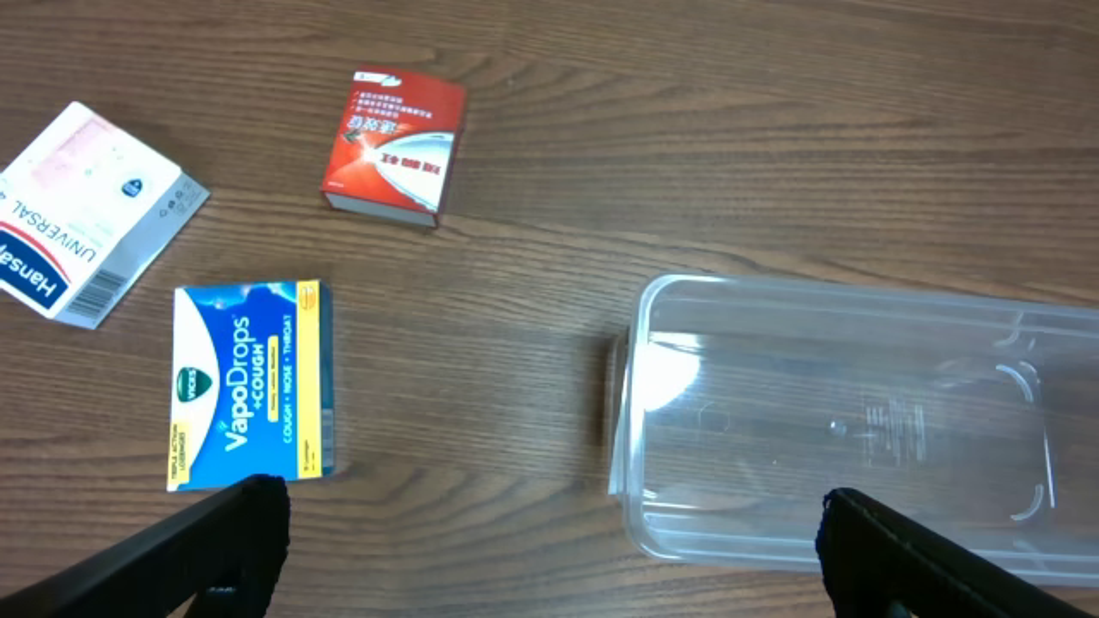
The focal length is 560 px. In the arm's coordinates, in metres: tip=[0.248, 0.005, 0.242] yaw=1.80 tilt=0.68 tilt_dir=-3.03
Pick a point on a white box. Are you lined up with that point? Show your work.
White box: at (100, 199)
Going straight down, the gripper lands at: (508, 455)
Gap right in the image ~ -0.236 m
Gap up in the image ~ 0.138 m
Image right, in the arm's axes = (cos(yaw), sin(yaw)) = (cos(1.80), sin(1.80)) = (-0.227, 0.974)
Image up, in the arm's axes = (-sin(yaw), cos(yaw)) = (-0.974, -0.227)
Move = gap right * image right + gap up * image up = -0.236 * (-0.227, 0.974) + 0.138 * (-0.974, -0.227) = (-0.081, -0.261) m
Target = tip + move = (0.248, 0.005) + (-0.081, -0.261) = (0.167, -0.256) m
Distance to move = sqrt((-0.081)**2 + (-0.261)**2) = 0.273 m
Lined up (within 0.02 m)? 0.273 >= 0.02, so no
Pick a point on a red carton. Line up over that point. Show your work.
Red carton: at (387, 174)
Going straight down, the gripper lands at: (508, 455)
Gap right in the image ~ -0.079 m
Gap up in the image ~ 0.163 m
Image right, in the arm's axes = (cos(yaw), sin(yaw)) = (cos(1.80), sin(1.80)) = (-0.227, 0.974)
Image up, in the arm's axes = (-sin(yaw), cos(yaw)) = (-0.974, -0.227)
Move = gap right * image right + gap up * image up = -0.079 * (-0.227, 0.974) + 0.163 * (-0.974, -0.227) = (-0.141, -0.114) m
Target = tip + move = (0.248, 0.005) + (-0.141, -0.114) = (0.107, -0.109) m
Distance to move = sqrt((-0.141)**2 + (-0.114)**2) = 0.181 m
Lined up already (within 0.02 m)? 0.181 >= 0.02, so no
